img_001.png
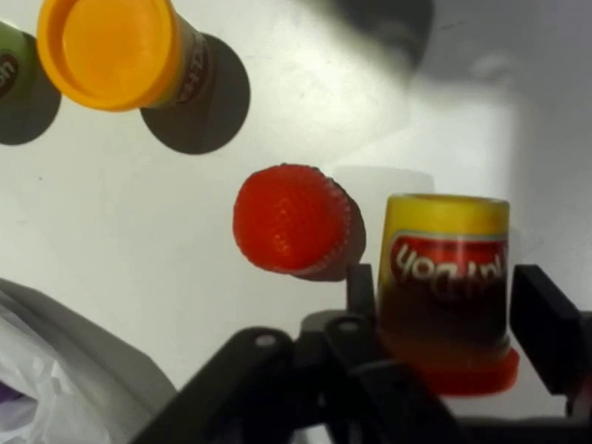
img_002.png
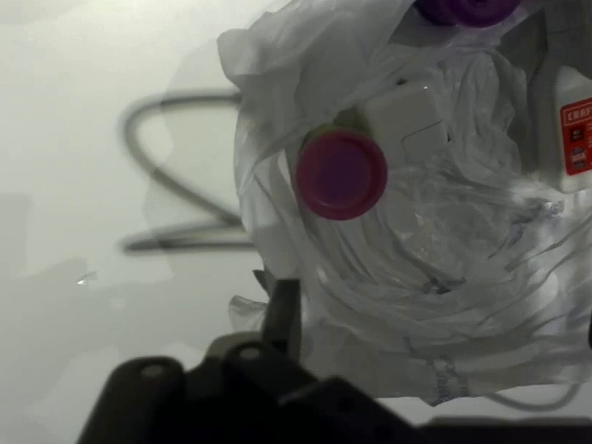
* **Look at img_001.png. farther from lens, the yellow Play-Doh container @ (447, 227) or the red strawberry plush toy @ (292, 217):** the red strawberry plush toy
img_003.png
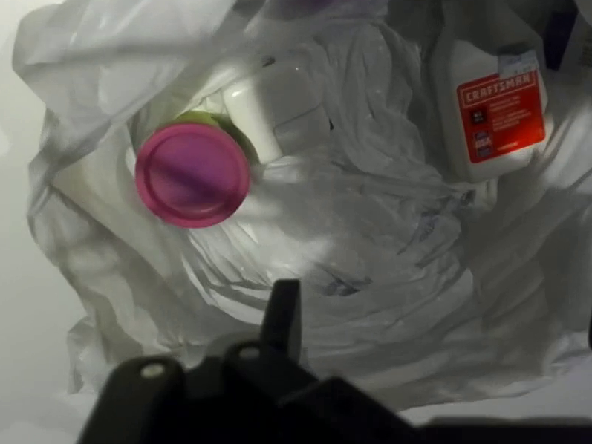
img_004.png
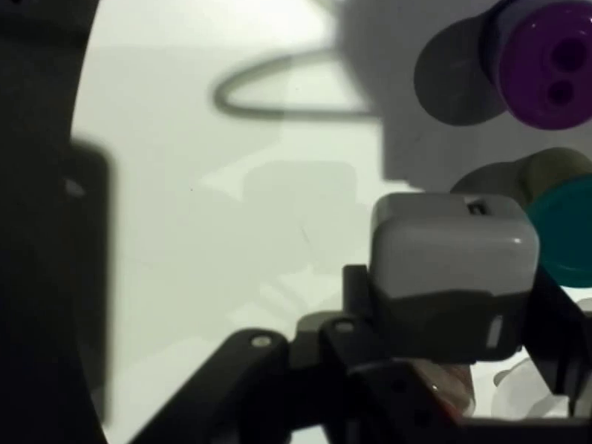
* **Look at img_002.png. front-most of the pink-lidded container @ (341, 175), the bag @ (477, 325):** the pink-lidded container
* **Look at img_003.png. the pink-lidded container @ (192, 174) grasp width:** 5.1 cm
